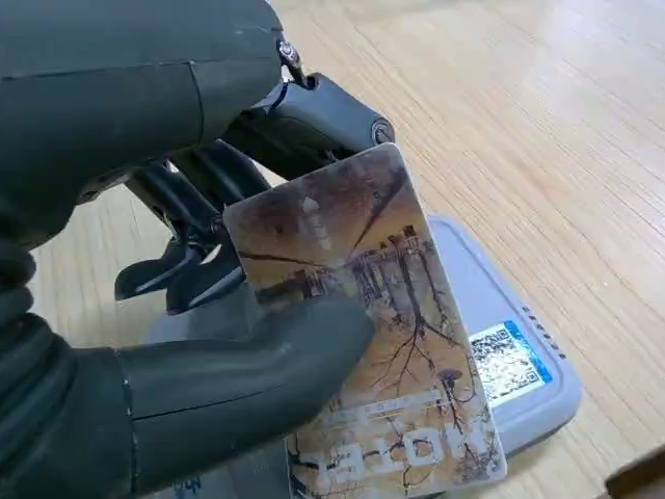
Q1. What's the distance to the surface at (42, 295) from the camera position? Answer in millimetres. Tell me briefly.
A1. The z-distance from the camera to the surface at (42, 295) is 201 mm.

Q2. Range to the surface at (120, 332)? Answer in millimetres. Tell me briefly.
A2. Looking through the camera, the surface at (120, 332) is about 190 mm away.

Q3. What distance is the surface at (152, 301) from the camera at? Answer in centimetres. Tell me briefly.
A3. In this image, the depth of the surface at (152, 301) is roughly 19.9 cm.

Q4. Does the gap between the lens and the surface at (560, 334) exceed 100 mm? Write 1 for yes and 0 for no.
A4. 1

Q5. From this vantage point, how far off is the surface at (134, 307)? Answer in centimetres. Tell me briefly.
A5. From where the picture was taken, the surface at (134, 307) is about 19.7 cm away.

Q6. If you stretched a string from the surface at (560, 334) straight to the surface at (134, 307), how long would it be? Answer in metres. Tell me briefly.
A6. A string stretched from the surface at (560, 334) to the surface at (134, 307) would measure 0.183 m.

